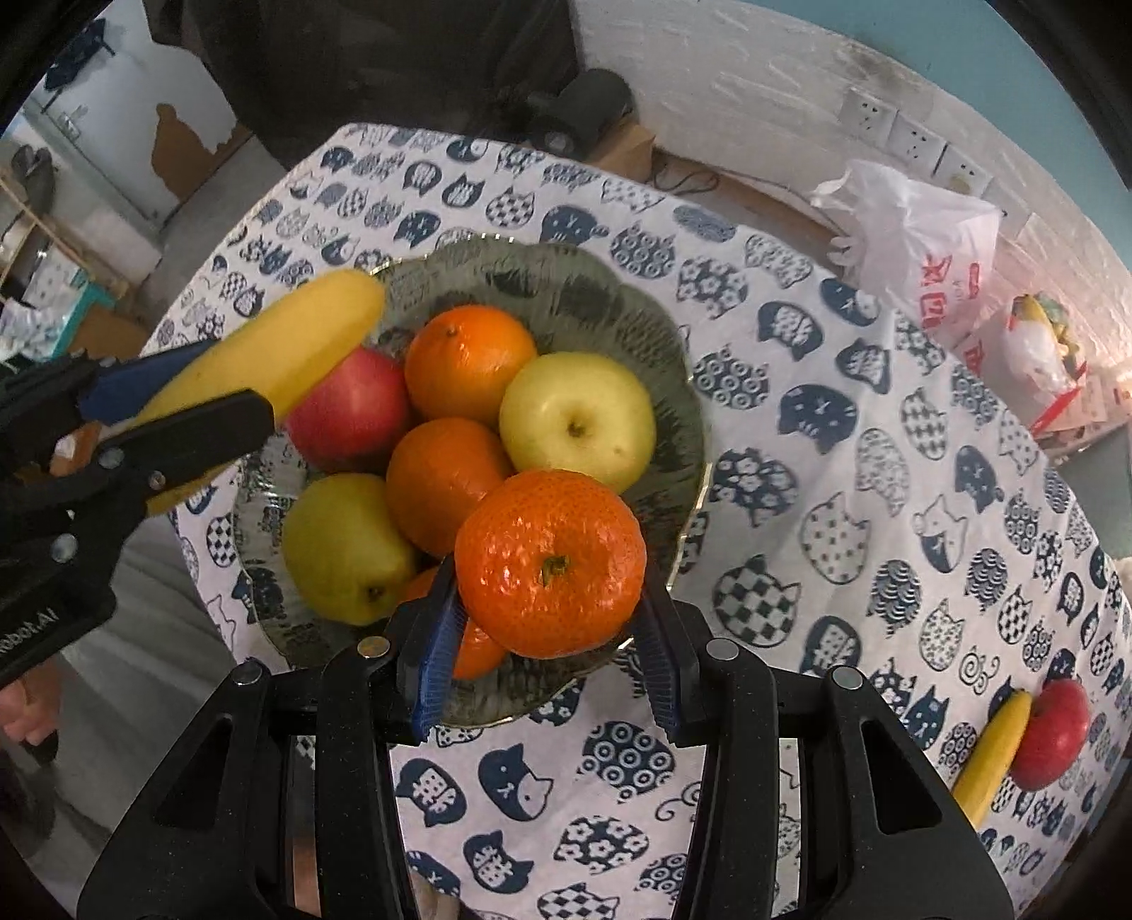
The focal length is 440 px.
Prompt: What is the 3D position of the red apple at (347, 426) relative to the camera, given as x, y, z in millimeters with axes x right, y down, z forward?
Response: (-96, -15, 194)

